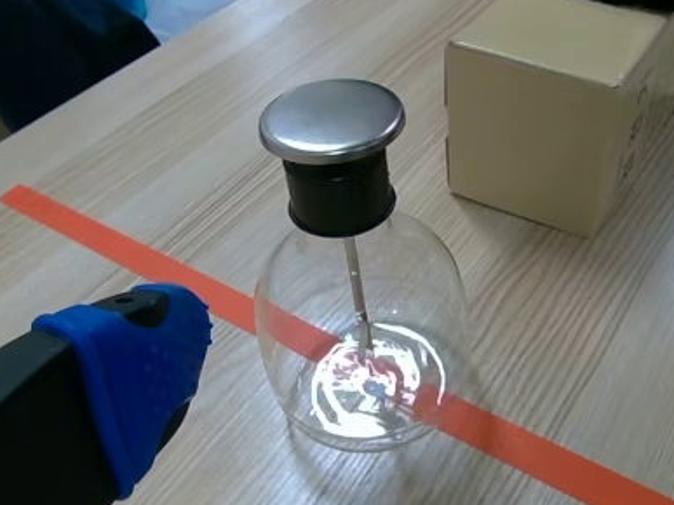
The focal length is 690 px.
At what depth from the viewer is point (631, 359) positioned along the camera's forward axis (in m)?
0.322

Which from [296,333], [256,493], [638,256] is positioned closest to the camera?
[296,333]

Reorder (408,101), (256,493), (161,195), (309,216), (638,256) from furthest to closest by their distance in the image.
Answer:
(408,101) > (161,195) > (638,256) > (256,493) > (309,216)

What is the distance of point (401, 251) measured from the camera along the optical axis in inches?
10.56

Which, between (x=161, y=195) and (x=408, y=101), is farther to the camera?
(x=408, y=101)

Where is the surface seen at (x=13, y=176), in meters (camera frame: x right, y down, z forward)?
(-0.228, -0.053, 0.521)

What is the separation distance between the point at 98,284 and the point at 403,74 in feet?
0.911

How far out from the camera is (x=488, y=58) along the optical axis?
0.349 m

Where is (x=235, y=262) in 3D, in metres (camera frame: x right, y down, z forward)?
(-0.058, 0.006, 0.416)

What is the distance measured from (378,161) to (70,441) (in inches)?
6.60

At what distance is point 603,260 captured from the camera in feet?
1.221

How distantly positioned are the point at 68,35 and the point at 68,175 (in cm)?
20.8

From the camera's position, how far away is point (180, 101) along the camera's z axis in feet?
1.842

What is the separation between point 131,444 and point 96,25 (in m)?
0.681

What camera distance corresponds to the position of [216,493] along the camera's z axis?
31.1cm

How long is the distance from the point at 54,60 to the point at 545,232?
453mm

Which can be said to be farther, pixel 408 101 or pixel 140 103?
pixel 140 103

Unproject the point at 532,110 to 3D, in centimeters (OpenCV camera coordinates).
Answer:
(10.2, -7.5, 35.4)

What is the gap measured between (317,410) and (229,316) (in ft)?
0.356

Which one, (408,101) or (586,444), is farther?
(408,101)

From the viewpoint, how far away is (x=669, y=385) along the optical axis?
12.11 inches

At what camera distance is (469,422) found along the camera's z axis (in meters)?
0.313

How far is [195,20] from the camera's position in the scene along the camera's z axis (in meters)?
2.245
